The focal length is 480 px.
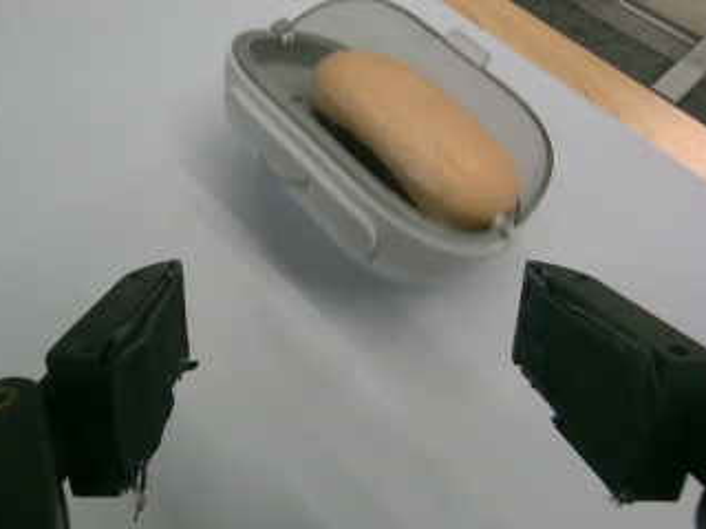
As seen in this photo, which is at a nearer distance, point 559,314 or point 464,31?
point 559,314

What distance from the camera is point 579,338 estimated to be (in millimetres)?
84

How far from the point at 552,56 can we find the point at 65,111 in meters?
0.28

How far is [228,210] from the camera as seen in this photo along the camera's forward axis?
8.21 inches

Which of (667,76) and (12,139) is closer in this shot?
(12,139)

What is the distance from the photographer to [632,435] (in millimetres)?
74

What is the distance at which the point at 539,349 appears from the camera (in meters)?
0.10

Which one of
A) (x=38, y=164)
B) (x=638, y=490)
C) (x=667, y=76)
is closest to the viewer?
(x=638, y=490)

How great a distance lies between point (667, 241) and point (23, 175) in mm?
294

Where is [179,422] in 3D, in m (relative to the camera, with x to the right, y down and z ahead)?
(-0.063, 0.058, 0.170)

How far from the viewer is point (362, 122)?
0.537 feet

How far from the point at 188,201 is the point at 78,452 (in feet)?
0.51

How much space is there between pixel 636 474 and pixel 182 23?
0.910ft

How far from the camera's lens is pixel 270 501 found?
0.16 metres

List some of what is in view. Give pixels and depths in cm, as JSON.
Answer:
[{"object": "bar", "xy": [415, 131], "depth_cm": 16.1}, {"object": "case", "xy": [307, 166], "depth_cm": 15.5}]

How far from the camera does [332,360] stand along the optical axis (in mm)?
187

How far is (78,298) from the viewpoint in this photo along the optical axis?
0.602ft

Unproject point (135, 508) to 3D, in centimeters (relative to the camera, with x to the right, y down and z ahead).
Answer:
(-7.4, 8.3, 15.6)
